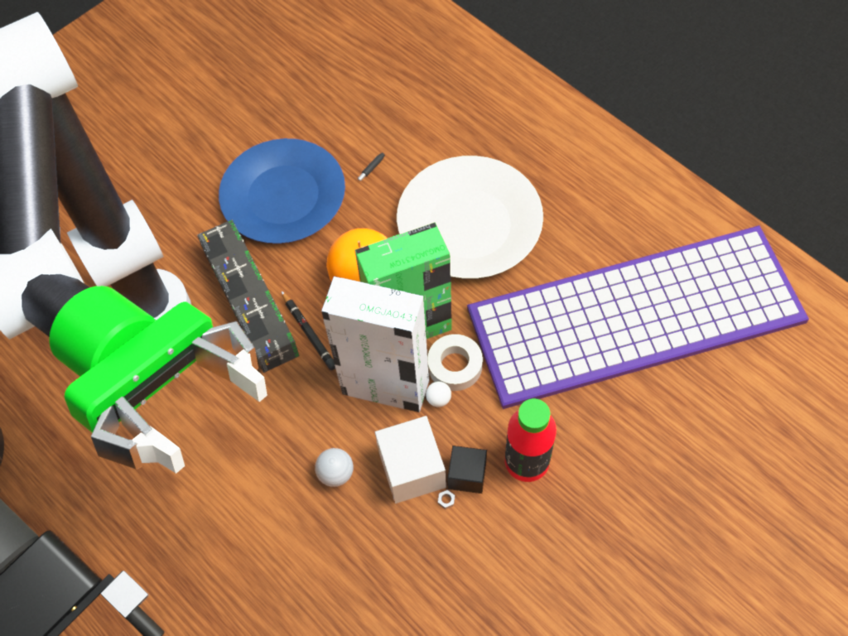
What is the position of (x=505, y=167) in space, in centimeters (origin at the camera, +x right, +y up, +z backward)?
(9.8, 18.1, -126.6)

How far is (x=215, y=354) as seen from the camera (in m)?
0.797

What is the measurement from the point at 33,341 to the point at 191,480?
262 millimetres

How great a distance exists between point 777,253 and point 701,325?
0.470 feet

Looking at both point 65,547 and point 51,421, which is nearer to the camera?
point 65,547

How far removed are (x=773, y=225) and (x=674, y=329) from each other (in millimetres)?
950

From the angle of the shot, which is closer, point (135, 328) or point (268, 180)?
point (135, 328)

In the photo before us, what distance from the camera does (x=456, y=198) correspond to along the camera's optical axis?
49.93 inches

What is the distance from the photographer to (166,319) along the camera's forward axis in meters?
0.813

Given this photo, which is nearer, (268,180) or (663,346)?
(663,346)

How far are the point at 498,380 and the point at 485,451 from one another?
9.5cm

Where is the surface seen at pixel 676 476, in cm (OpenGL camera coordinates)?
(26.5, -16.6, -109.9)

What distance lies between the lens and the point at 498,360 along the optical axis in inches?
45.29

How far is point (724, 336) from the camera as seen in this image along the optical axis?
1.158 metres

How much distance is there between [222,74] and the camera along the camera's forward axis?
4.517 ft

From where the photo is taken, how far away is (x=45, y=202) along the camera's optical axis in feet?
2.805

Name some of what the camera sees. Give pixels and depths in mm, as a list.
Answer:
- pencil (309,332): 1183 mm
- plate (281,190): 1282 mm

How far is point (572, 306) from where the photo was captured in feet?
3.867
